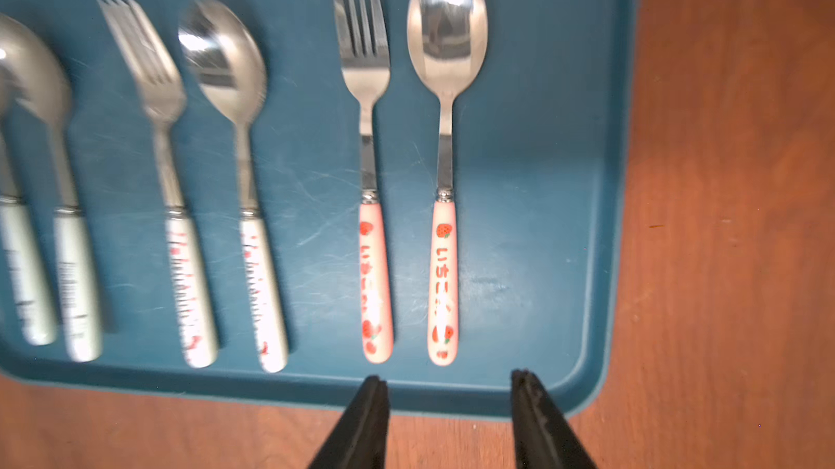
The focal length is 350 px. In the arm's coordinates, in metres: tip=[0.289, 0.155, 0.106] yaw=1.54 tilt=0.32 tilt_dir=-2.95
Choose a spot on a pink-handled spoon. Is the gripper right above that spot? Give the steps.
Pink-handled spoon: at (445, 161)
Spot straight below the gripper: (468, 273)
Error right in the picture ≈ -0.012 m
Error up in the picture ≈ 0.056 m
Picture right, in the arm's axes = (cos(yaw), sin(yaw)) = (cos(1.54), sin(1.54)) = (0.031, 1.000)
Picture up, in the arm's axes = (-sin(yaw), cos(yaw)) = (-1.000, 0.031)
Move = error right × picture right + error up × picture up = -0.012 × (0.031, 1.000) + 0.056 × (-1.000, 0.031) = (-0.056, -0.010) m
Goal = tip + move = (0.289, 0.155) + (-0.056, -0.010) = (0.233, 0.145) m
Length of the move = √((-0.056)² + (-0.010)²) = 0.057 m
Lined up (within 0.02 m)? 0.057 ≥ 0.02, so no
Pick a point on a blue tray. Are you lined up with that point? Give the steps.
Blue tray: at (565, 52)
Spot straight below the gripper: (468, 273)
Error right in the picture ≈ 0.044 m
Error up in the picture ≈ 0.102 m
Picture right, in the arm's axes = (cos(yaw), sin(yaw)) = (cos(1.54), sin(1.54)) = (0.031, 1.000)
Picture up, in the arm's axes = (-sin(yaw), cos(yaw)) = (-1.000, 0.031)
Move = error right × picture right + error up × picture up = 0.044 × (0.031, 1.000) + 0.102 × (-1.000, 0.031) = (-0.101, 0.047) m
Goal = tip + move = (0.289, 0.155) + (-0.101, 0.047) = (0.188, 0.202) m
Length of the move = √((-0.101)² + 0.047²) = 0.111 m
Lined up (within 0.02 m)? 0.111 ≥ 0.02, so no
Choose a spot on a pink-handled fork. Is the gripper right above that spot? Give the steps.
Pink-handled fork: at (369, 215)
Spot straight below the gripper: (468, 273)
Error right in the picture ≈ -0.049 m
Error up in the picture ≈ 0.031 m
Picture right, in the arm's axes = (cos(yaw), sin(yaw)) = (cos(1.54), sin(1.54)) = (0.031, 1.000)
Picture up, in the arm's axes = (-sin(yaw), cos(yaw)) = (-1.000, 0.031)
Move = error right × picture right + error up × picture up = -0.049 × (0.031, 1.000) + 0.031 × (-1.000, 0.031) = (-0.033, -0.048) m
Goal = tip + move = (0.289, 0.155) + (-0.033, -0.048) = (0.256, 0.107) m
Length of the move = √((-0.033)² + (-0.048)²) = 0.058 m
Lined up (within 0.02 m)? 0.058 ≥ 0.02, so no
